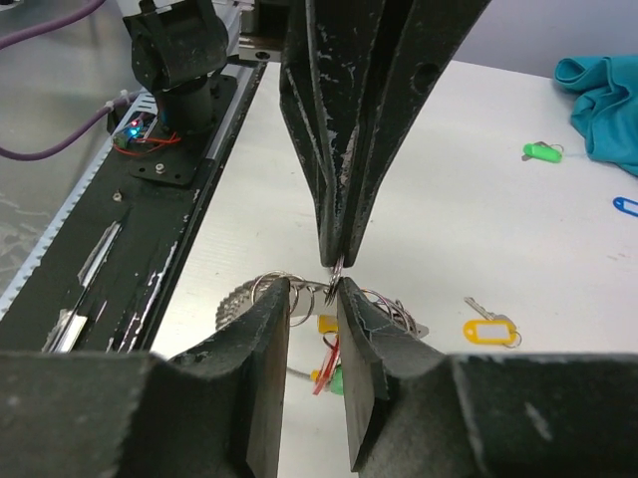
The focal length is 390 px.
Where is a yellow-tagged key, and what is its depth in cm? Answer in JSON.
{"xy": [481, 333], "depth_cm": 35.7}
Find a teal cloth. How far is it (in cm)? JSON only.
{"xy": [605, 80], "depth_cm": 51.5}
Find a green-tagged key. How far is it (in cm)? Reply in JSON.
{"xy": [545, 153], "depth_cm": 49.7}
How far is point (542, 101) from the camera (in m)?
0.564
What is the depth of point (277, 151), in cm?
46.4
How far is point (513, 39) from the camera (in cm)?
61.8
